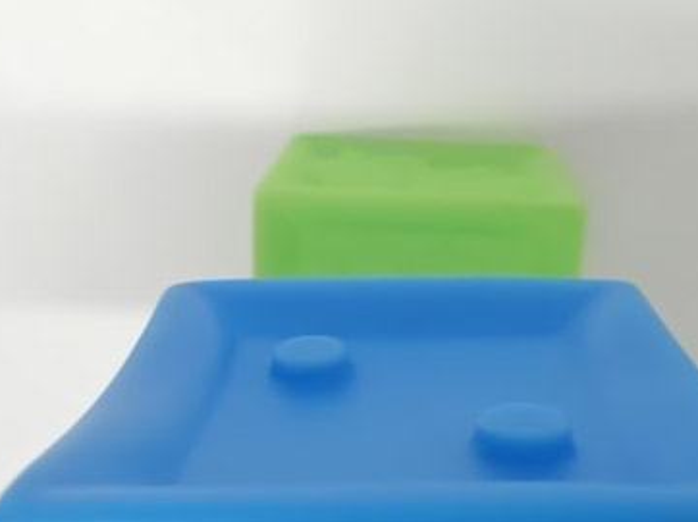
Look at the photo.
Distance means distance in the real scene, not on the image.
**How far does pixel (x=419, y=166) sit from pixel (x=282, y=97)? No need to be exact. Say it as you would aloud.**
four centimetres

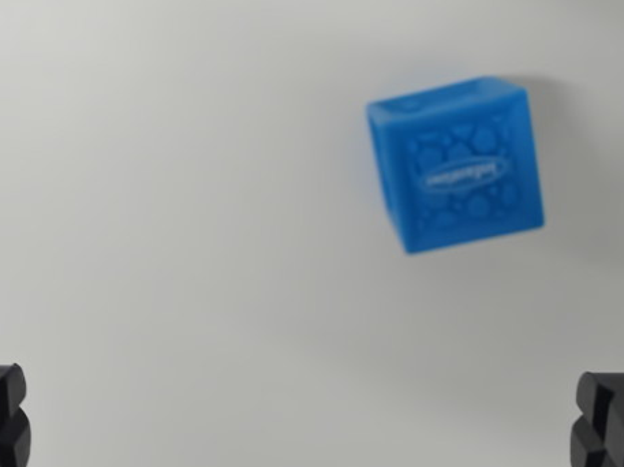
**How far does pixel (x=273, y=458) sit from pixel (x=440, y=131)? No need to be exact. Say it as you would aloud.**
nineteen centimetres

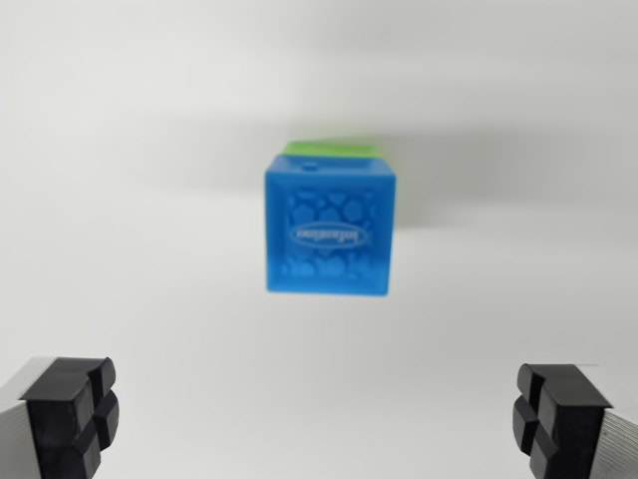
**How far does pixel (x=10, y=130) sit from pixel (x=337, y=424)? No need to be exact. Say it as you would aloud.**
twenty-eight centimetres

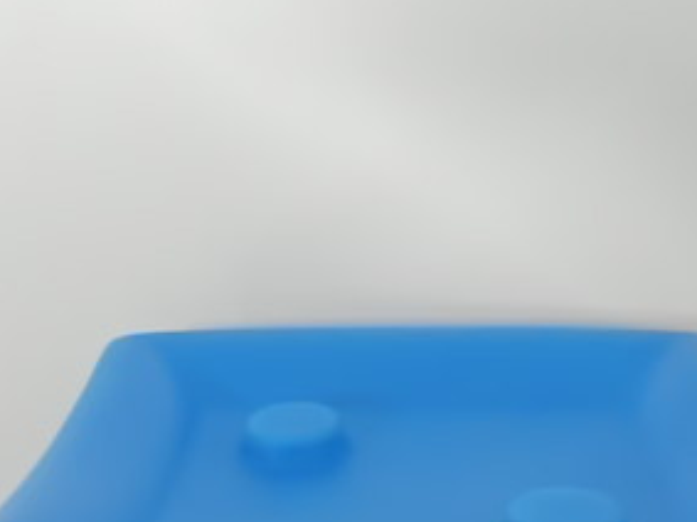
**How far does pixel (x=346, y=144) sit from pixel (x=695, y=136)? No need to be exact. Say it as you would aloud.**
three centimetres

